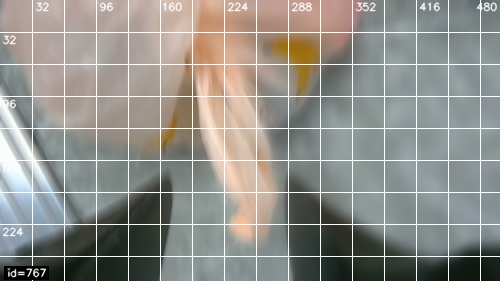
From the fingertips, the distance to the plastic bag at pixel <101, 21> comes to 10.9 cm.
